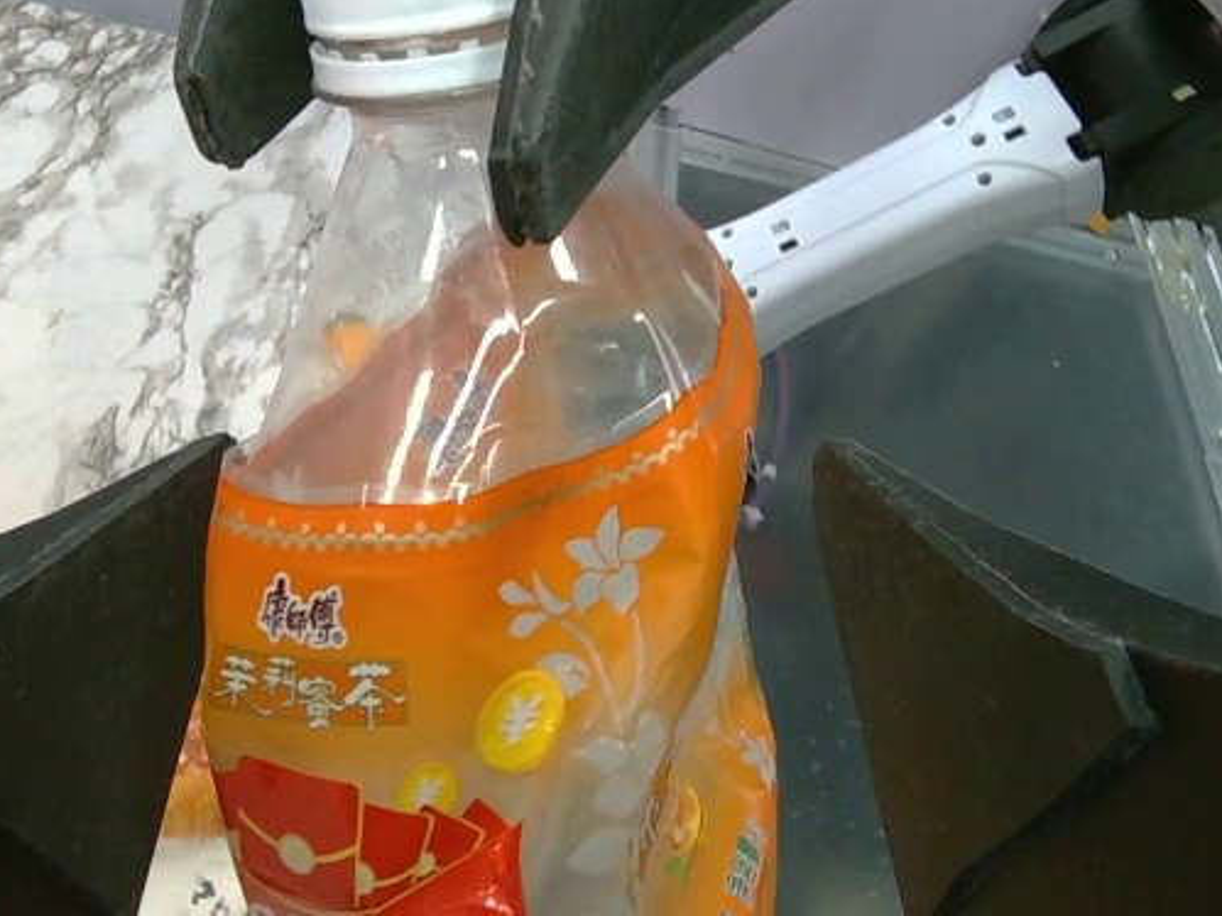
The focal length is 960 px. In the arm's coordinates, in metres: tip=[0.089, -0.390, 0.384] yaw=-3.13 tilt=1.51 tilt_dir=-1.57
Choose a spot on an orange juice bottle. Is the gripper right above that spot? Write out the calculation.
Orange juice bottle: pixel (481, 701)
Going straight down, the gripper lands at: (525, 461)
Offset right in the image ≈ -0.010 m
Offset up in the image ≈ -0.046 m
Image right, in the arm's axes = (cos(yaw), sin(yaw)) = (cos(-3.13), sin(-3.13)) = (-1.000, -0.012)
Image up, in the arm's axes = (-sin(yaw), cos(yaw)) = (0.012, -1.000)
Move = offset right * image right + offset up * image up = -0.010 * (-1.000, -0.012) + (-0.046) * (0.012, -1.000) = (0.009, 0.046) m
New position = tip + move = (0.089, -0.390) + (0.009, 0.046) = (0.098, -0.344) m
Distance to move = sqrt(0.009^2 + 0.046^2) = 0.047 m
Lined up (within 0.02 m)? 0.047 >= 0.02, so no
